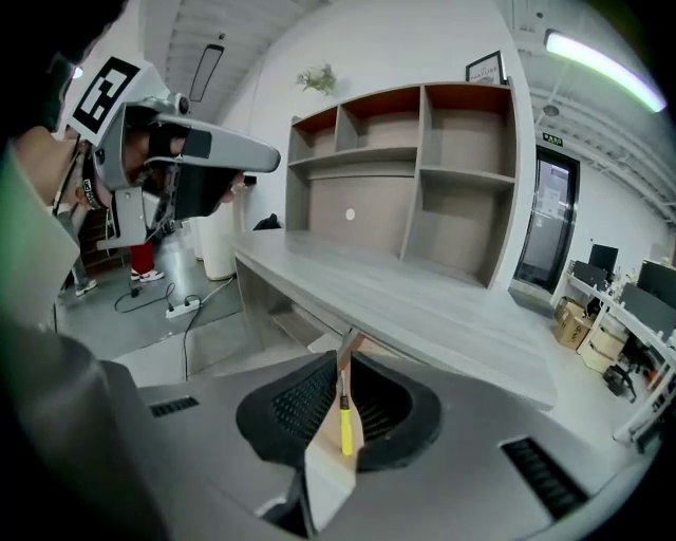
(1) I'm wondering how far the spot at pixel 192,249 is from the spot at pixel 243,260. Answer in mm.
Solution: My estimate is 1552 mm.
(2) From the spot at pixel 254,347, how far is the spot at pixel 375,143 (mm)?
Solution: It comes to 1186 mm.
(3) How far do you reckon the spot at pixel 254,203 is from the spot at pixel 296,129 (mm)?
Solution: Straight line: 869 mm.
